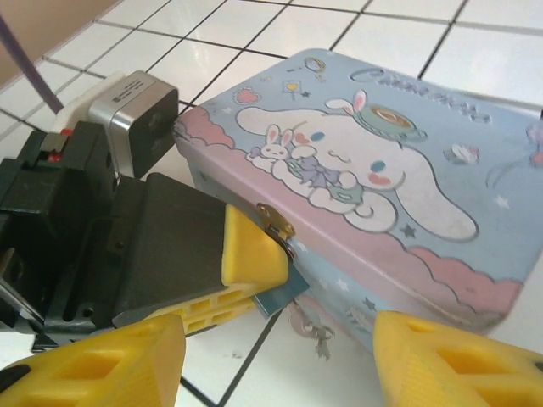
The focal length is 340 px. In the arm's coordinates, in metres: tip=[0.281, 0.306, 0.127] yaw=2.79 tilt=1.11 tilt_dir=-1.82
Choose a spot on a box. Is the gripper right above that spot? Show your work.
Box: pixel (373, 177)
Going straight down, the gripper lands at: (322, 391)
Error right in the picture ≈ 0.039 m
Error up in the picture ≈ 0.069 m
Picture right, in the arm's axes = (cos(yaw), sin(yaw)) = (cos(2.79), sin(2.79)) = (-0.939, 0.344)
Picture up, in the arm's axes = (-sin(yaw), cos(yaw)) = (-0.344, -0.939)
Move = error right · picture right + error up · picture up = 0.039 · (-0.939, 0.344) + 0.069 · (-0.344, -0.939) = (-0.060, -0.051) m
New position = tip + move = (0.281, 0.306) + (-0.060, -0.051) = (0.221, 0.255) m
Length of the move = √((-0.060)² + (-0.051)²) = 0.079 m
Lined up (within 0.02 m)? 0.079 ≥ 0.02, so no
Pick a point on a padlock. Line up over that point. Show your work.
Padlock: pixel (282, 294)
Going straight down, the gripper lands at: (322, 391)
Error right in the picture ≈ -0.009 m
Error up in the picture ≈ 0.032 m
Picture right, in the arm's axes = (cos(yaw), sin(yaw)) = (cos(2.79), sin(2.79)) = (-0.939, 0.344)
Picture up, in the arm's axes = (-sin(yaw), cos(yaw)) = (-0.344, -0.939)
Move = error right · picture right + error up · picture up = -0.009 · (-0.939, 0.344) + 0.032 · (-0.344, -0.939) = (-0.003, -0.033) m
New position = tip + move = (0.281, 0.306) + (-0.003, -0.033) = (0.278, 0.273) m
Length of the move = √((-0.003)² + (-0.033)²) = 0.033 m
Already lined up (within 0.02 m)? 0.033 ≥ 0.02, so no
